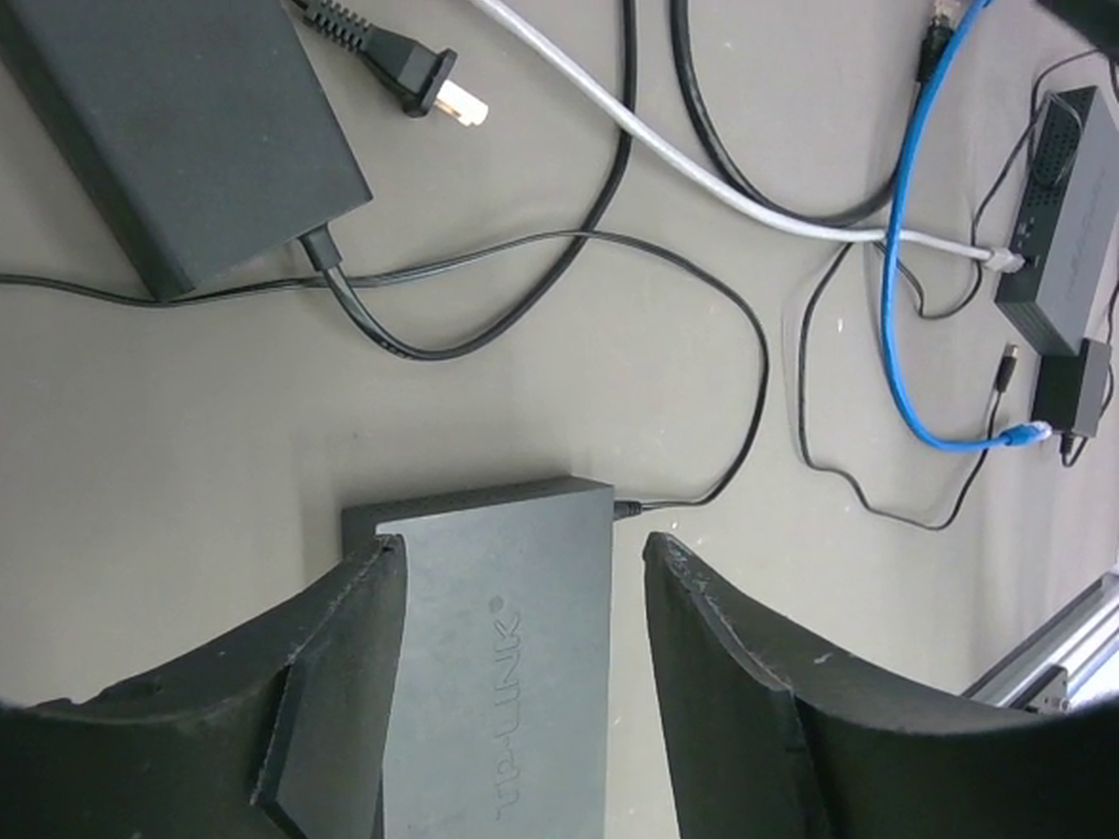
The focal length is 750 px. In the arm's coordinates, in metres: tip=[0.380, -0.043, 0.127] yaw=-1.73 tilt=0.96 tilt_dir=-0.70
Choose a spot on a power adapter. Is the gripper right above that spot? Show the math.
Power adapter: pixel (185, 107)
Where the gripper would land: (322, 490)
Error right in the picture ≈ -0.047 m
Error up in the picture ≈ 0.096 m
Picture right, in the arm's axes = (cos(yaw), sin(yaw)) = (cos(-1.73), sin(-1.73)) = (-0.159, -0.987)
Picture up, in the arm's axes = (-sin(yaw), cos(yaw)) = (0.987, -0.159)
Move = error right · picture right + error up · picture up = -0.047 · (-0.159, -0.987) + 0.096 · (0.987, -0.159) = (0.102, 0.031) m
New position = tip + move = (0.380, -0.043) + (0.102, 0.031) = (0.482, -0.012) m
Distance to move = √(0.102² + 0.031²) = 0.107 m
Lined up (within 0.02 m)? 0.107 ≥ 0.02, so no
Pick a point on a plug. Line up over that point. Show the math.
Plug: pixel (408, 69)
Where the gripper would land: (322, 490)
Error right in the picture ≈ 0.018 m
Error up in the picture ≈ 0.125 m
Picture right, in the arm's axes = (cos(yaw), sin(yaw)) = (cos(-1.73), sin(-1.73)) = (-0.159, -0.987)
Picture up, in the arm's axes = (-sin(yaw), cos(yaw)) = (0.987, -0.159)
Move = error right · picture right + error up · picture up = 0.018 · (-0.159, -0.987) + 0.125 · (0.987, -0.159) = (0.121, -0.038) m
New position = tip + move = (0.380, -0.043) + (0.121, -0.038) = (0.501, -0.081) m
Distance to move = √(0.121² + (-0.038)²) = 0.127 m
Already lined up (within 0.02 m)? 0.127 ≥ 0.02, so no
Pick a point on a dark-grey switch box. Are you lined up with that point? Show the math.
Dark-grey switch box: pixel (494, 771)
Where the gripper would land: (322, 490)
Error right in the picture ≈ 0.053 m
Error up in the picture ≈ -0.105 m
Picture right, in the arm's axes = (cos(yaw), sin(yaw)) = (cos(-1.73), sin(-1.73)) = (-0.159, -0.987)
Picture up, in the arm's axes = (-sin(yaw), cos(yaw)) = (0.987, -0.159)
Move = error right · picture right + error up · picture up = 0.053 · (-0.159, -0.987) + (-0.105) · (0.987, -0.159) = (-0.112, -0.036) m
New position = tip + move = (0.380, -0.043) + (-0.112, -0.036) = (0.268, -0.079) m
Distance to move = √((-0.112)² + (-0.036)²) = 0.118 m
Lined up (within 0.02 m)? 0.118 ≥ 0.02, so no
